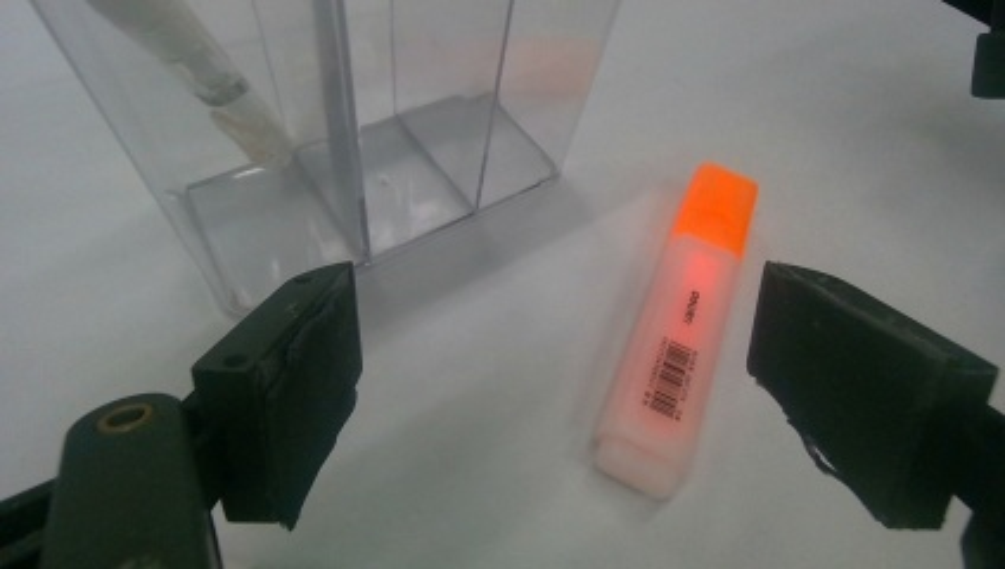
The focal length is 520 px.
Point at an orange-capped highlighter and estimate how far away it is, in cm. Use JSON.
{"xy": [648, 432], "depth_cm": 13.3}
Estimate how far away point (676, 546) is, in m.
0.132
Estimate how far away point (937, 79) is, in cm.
28.4
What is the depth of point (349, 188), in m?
0.133
